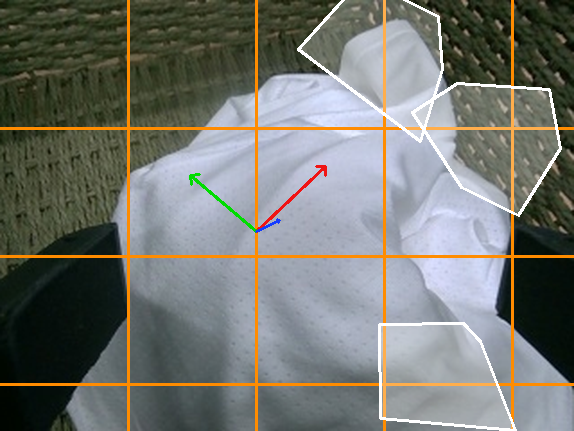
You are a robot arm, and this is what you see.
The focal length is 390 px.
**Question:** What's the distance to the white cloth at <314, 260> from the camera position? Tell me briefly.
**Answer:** About 9.4 centimetres.

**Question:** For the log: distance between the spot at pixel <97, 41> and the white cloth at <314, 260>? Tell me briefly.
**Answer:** Roughly 19.7 centimetres.

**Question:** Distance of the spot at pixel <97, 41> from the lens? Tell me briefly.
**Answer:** Looks like 21.4 centimetres.

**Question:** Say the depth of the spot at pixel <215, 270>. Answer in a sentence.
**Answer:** It's roughly 10.0 centimetres from the lens.

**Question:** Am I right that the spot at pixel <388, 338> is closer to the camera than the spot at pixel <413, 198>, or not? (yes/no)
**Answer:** yes

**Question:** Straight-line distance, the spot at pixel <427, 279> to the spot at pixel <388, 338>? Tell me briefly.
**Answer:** About 4.5 centimetres, straight-line.

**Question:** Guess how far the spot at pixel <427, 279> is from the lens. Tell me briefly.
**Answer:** 12.8 centimetres from the camera.

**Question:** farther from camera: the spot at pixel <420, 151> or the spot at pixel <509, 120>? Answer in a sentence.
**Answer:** The farther one is the spot at pixel <509, 120>.

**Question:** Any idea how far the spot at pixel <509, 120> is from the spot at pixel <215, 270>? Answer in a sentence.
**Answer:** The distance is about 15.4 centimetres.

